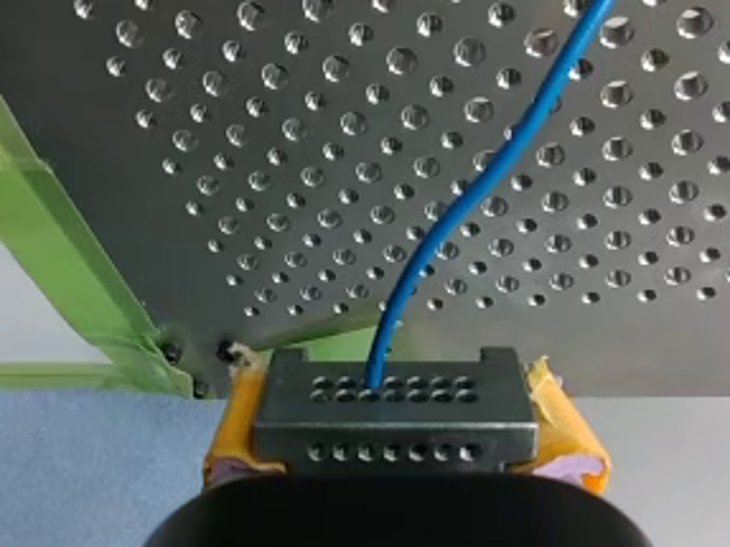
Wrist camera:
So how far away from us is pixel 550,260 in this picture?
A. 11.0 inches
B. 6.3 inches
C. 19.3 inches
A
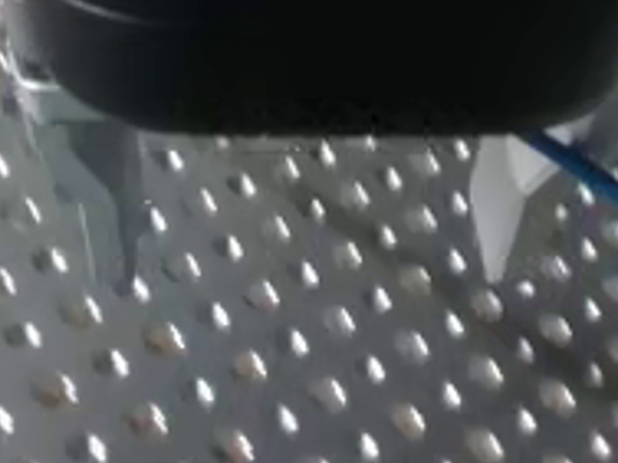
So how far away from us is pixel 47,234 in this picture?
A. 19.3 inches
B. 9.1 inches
B
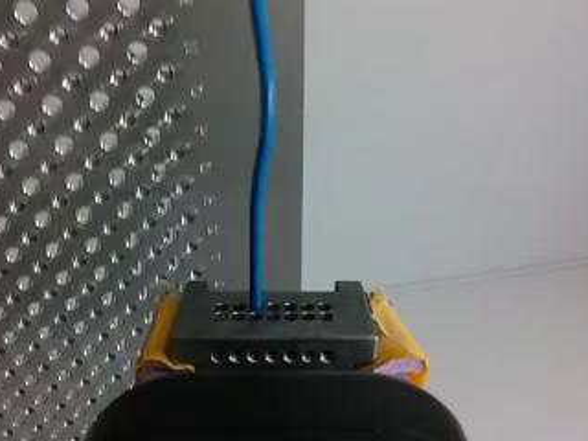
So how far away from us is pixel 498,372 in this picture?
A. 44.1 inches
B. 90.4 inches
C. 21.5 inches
A
